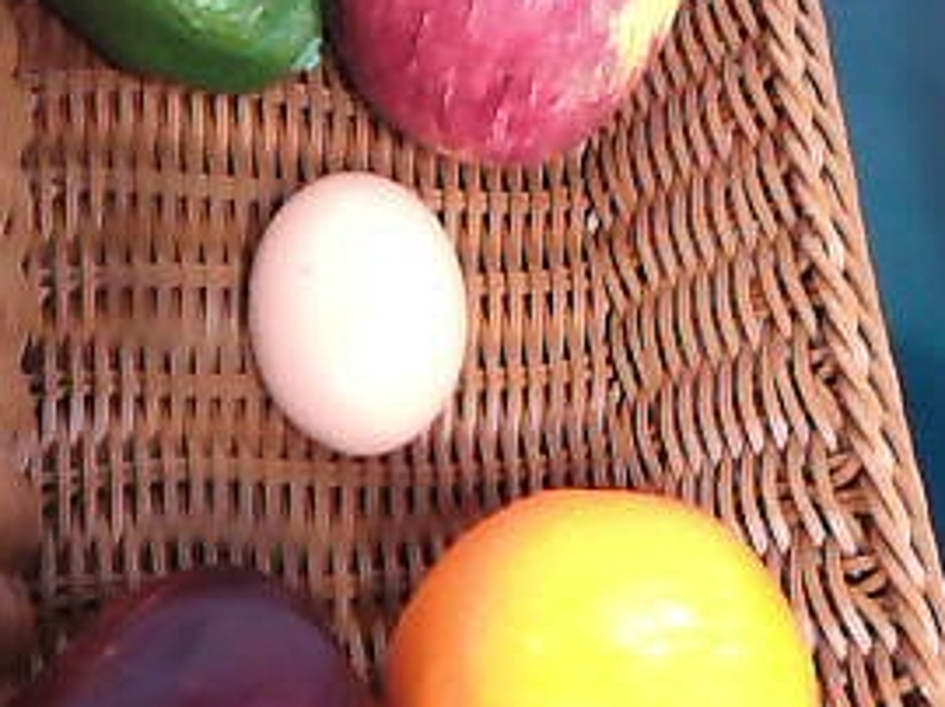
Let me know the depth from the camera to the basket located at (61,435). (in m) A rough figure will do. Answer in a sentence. From the lens, the basket located at (61,435) is about 0.32 m away.
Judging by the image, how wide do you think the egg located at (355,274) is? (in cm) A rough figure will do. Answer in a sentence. The estimated width of the egg located at (355,274) is 4 cm.
